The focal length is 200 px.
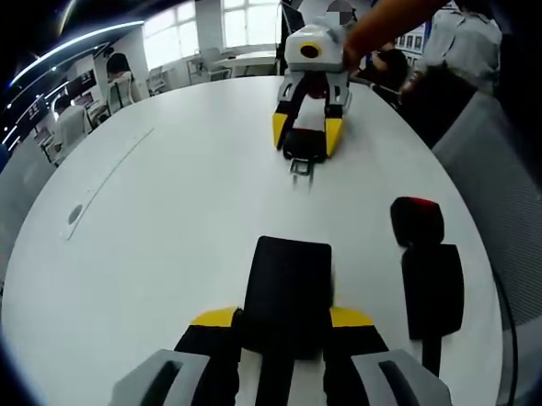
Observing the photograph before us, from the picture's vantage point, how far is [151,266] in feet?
0.464

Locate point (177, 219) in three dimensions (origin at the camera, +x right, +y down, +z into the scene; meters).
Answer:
(-0.093, 0.015, 0.177)

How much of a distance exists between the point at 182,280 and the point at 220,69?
254.1 cm

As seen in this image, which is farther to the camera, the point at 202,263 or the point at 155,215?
the point at 155,215

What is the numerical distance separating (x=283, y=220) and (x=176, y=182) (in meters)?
0.141

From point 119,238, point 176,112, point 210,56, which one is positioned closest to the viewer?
point 119,238

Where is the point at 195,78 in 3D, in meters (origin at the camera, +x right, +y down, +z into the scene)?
(-1.840, -3.036, 3.769)

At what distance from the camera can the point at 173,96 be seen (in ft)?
1.865

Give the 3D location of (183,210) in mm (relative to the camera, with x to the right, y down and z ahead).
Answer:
(-89, 7, 184)

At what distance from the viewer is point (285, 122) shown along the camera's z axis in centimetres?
23.9

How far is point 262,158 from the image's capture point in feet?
0.778

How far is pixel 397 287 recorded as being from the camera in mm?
120

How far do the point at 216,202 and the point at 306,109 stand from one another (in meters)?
0.279

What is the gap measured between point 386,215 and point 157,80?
5.255m

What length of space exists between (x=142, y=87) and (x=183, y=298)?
4.112m

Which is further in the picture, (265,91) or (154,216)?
(265,91)

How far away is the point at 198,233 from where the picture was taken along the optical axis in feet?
0.539

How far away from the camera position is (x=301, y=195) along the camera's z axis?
19.1 cm

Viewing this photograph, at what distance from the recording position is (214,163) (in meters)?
0.236

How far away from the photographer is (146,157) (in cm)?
26.9

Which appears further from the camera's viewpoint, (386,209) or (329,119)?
(329,119)

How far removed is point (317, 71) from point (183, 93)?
56.6cm

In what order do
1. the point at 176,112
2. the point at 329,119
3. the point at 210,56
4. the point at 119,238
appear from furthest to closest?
the point at 210,56, the point at 176,112, the point at 329,119, the point at 119,238
